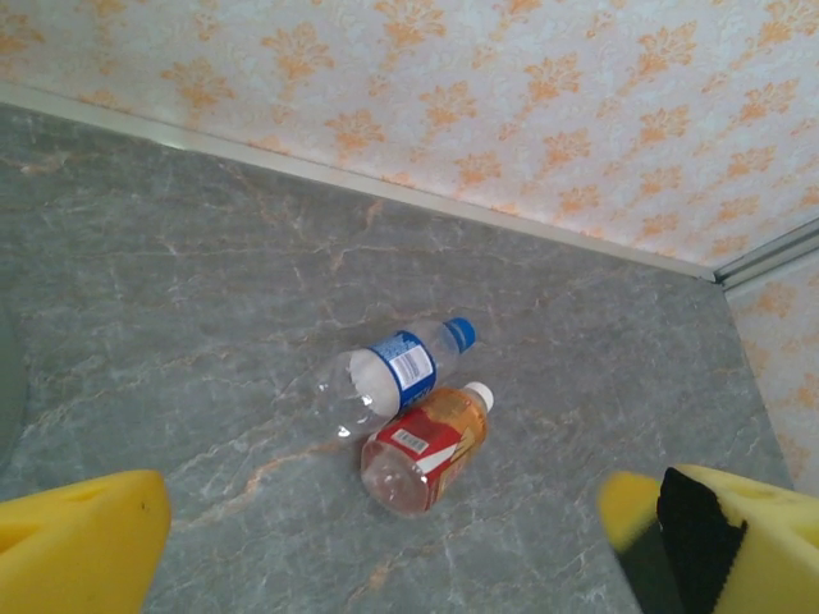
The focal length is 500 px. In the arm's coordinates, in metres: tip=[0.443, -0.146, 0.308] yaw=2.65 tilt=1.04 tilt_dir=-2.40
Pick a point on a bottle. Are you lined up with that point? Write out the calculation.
Bottle: at (419, 453)
Spot straight below the gripper: (200, 555)
Gap right in the picture ≈ 0.120 m
Gap up in the picture ≈ 0.062 m
Picture right, in the arm's axes = (cos(yaw), sin(yaw)) = (cos(2.65), sin(2.65)) = (-0.882, 0.472)
Picture up, in the arm's axes = (-sin(yaw), cos(yaw)) = (-0.472, -0.882)
Move = gap right × picture right + gap up × picture up = 0.120 × (-0.882, 0.472) + 0.062 × (-0.472, -0.882) = (-0.135, 0.002) m
Target = tip + move = (0.443, -0.146) + (-0.135, 0.002) = (0.308, -0.144) m
Length of the move = √((-0.135)² + 0.002²) = 0.135 m
Lined up (within 0.02 m)? 0.135 ≥ 0.02, so no
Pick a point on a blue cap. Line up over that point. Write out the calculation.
Blue cap: at (462, 329)
Spot straight below the gripper: (200, 555)
Gap right in the picture ≈ 0.181 m
Gap up in the picture ≈ 0.181 m
Picture right, in the arm's axes = (cos(yaw), sin(yaw)) = (cos(2.65), sin(2.65)) = (-0.882, 0.472)
Picture up, in the arm's axes = (-sin(yaw), cos(yaw)) = (-0.472, -0.882)
Move = gap right × picture right + gap up × picture up = 0.181 × (-0.882, 0.472) + 0.181 × (-0.472, -0.882) = (-0.245, -0.074) m
Target = tip + move = (0.443, -0.146) + (-0.245, -0.074) = (0.198, -0.220) m
Length of the move = √((-0.245)² + (-0.074)²) = 0.256 m
Already lined up (within 0.02 m)? 0.256 ≥ 0.02, so no
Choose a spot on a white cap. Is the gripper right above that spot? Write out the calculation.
White cap: at (476, 386)
Spot straight below the gripper: (200, 555)
Gap right in the picture ≈ 0.199 m
Gap up in the picture ≈ 0.134 m
Picture right, in the arm's axes = (cos(yaw), sin(yaw)) = (cos(2.65), sin(2.65)) = (-0.882, 0.472)
Picture up, in the arm's axes = (-sin(yaw), cos(yaw)) = (-0.472, -0.882)
Move = gap right × picture right + gap up × picture up = 0.199 × (-0.882, 0.472) + 0.134 × (-0.472, -0.882) = (-0.239, -0.024) m
Target = tip + move = (0.443, -0.146) + (-0.239, -0.024) = (0.204, -0.170) m
Length of the move = √((-0.239)² + (-0.024)²) = 0.240 m
Lined up (within 0.02 m)? 0.240 ≥ 0.02, so no
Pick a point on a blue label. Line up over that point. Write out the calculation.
Blue label: at (411, 365)
Spot straight below the gripper: (200, 555)
Gap right in the picture ≈ 0.122 m
Gap up in the picture ≈ 0.131 m
Picture right, in the arm's axes = (cos(yaw), sin(yaw)) = (cos(2.65), sin(2.65)) = (-0.882, 0.472)
Picture up, in the arm's axes = (-sin(yaw), cos(yaw)) = (-0.472, -0.882)
Move = gap right × picture right + gap up × picture up = 0.122 × (-0.882, 0.472) + 0.131 × (-0.472, -0.882) = (-0.169, -0.058) m
Target = tip + move = (0.443, -0.146) + (-0.169, -0.058) = (0.274, -0.204) m
Length of the move = √((-0.169)² + (-0.058)²) = 0.179 m
Already lined up (within 0.02 m)? 0.179 ≥ 0.02, so no
